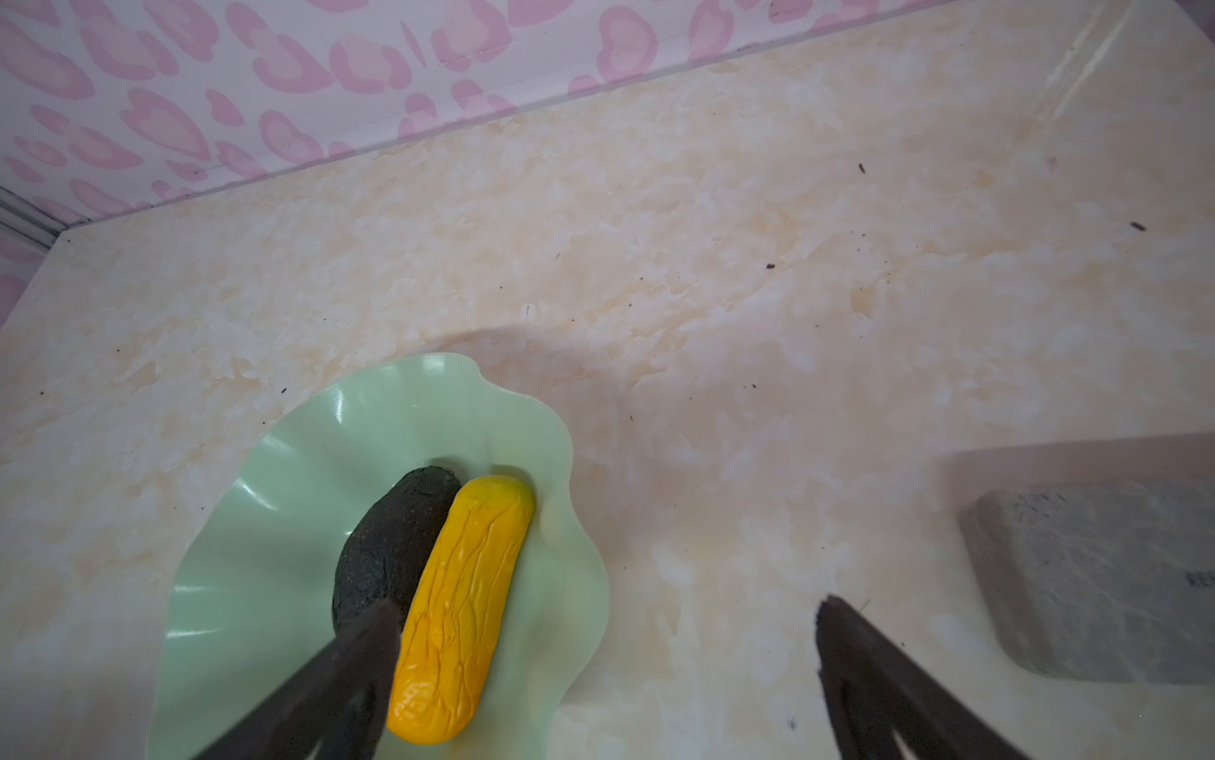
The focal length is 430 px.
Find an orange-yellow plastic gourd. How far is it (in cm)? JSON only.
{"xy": [449, 639], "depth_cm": 20.1}
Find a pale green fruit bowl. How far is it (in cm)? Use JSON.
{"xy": [411, 413], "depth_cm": 25.1}
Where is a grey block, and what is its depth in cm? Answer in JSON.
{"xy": [1095, 560], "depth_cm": 16.3}
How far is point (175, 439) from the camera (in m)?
0.350
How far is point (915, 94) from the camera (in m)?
0.310
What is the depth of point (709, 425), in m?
0.253
